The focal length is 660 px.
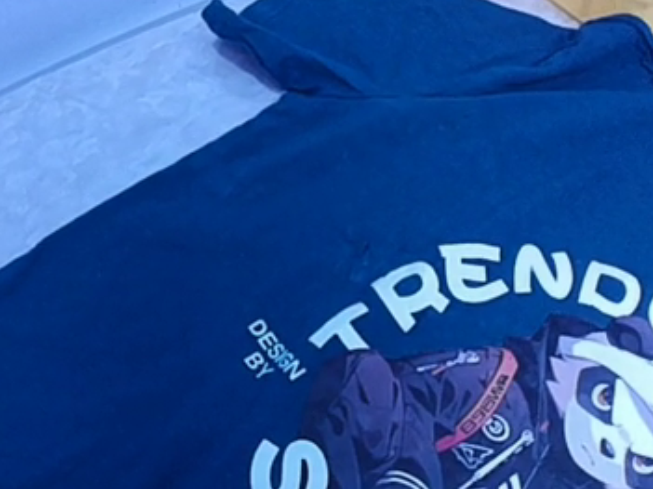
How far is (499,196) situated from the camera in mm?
313

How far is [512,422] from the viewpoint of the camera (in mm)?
245

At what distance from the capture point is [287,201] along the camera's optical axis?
1.027 ft

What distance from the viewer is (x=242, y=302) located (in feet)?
0.918

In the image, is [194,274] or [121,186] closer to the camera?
[194,274]

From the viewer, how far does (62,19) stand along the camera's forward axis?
1.321ft

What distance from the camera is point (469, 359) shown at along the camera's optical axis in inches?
10.30

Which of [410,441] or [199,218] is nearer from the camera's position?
[410,441]

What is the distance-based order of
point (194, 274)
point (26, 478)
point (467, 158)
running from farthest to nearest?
point (467, 158), point (194, 274), point (26, 478)

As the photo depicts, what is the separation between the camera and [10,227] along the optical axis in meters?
0.312

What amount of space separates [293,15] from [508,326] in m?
0.248

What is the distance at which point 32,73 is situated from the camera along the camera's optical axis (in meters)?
0.409

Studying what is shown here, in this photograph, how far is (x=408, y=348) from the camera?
0.870 ft

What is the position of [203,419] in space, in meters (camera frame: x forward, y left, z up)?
(0.247, 0.047, -0.068)

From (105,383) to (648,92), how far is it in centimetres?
33.3

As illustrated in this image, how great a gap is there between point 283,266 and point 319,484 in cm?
10.0

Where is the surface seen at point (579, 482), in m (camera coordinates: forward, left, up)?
(0.229, -0.099, -0.089)

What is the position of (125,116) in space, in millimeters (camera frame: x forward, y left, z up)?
(361, 114, 75)

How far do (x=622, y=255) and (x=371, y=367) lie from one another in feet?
0.437

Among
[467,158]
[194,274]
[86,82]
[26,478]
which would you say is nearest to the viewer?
[26,478]

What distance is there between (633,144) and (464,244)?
4.93 inches

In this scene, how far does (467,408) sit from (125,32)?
341 millimetres

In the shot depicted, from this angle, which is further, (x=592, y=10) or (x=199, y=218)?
(x=592, y=10)
